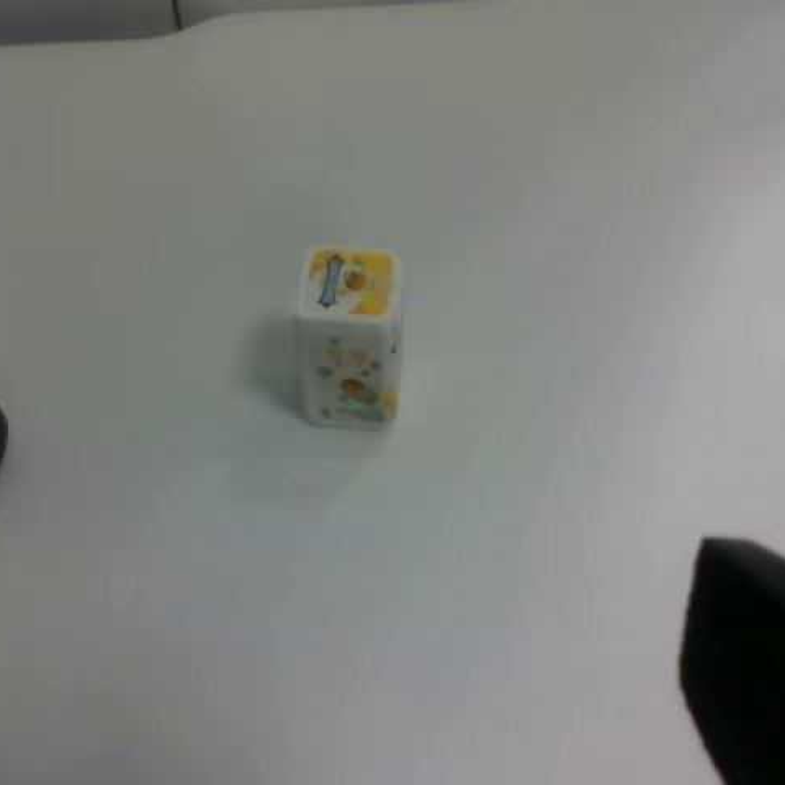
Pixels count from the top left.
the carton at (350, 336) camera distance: 38.3 centimeters
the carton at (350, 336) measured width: 4.1 centimeters
